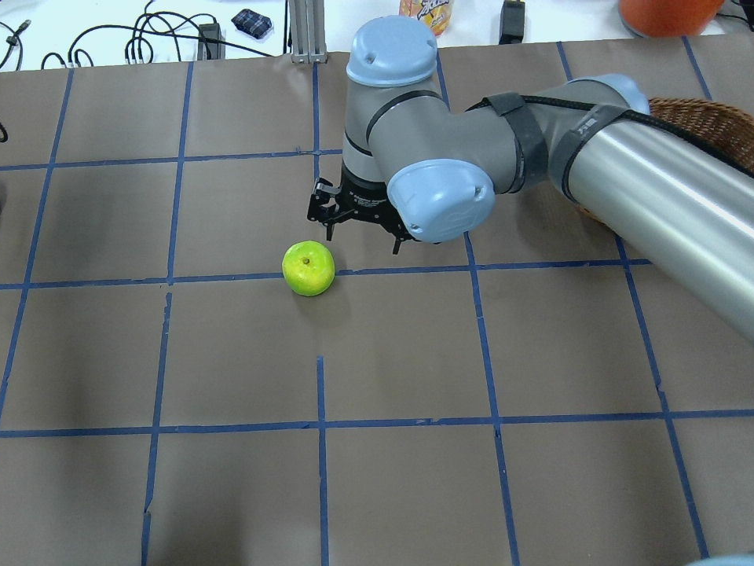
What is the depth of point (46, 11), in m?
1.290
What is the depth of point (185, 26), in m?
1.235
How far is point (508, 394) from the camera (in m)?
0.789
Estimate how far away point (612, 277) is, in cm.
85.7
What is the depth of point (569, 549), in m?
0.705
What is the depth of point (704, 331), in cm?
81.0
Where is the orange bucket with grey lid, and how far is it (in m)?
(661, 19), 1.095 m
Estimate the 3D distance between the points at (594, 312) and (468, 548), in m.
0.395
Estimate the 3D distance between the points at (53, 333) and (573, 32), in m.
1.187
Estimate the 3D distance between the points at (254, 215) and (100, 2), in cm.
75.7
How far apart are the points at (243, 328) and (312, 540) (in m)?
0.316
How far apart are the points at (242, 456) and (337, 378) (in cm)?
17.5
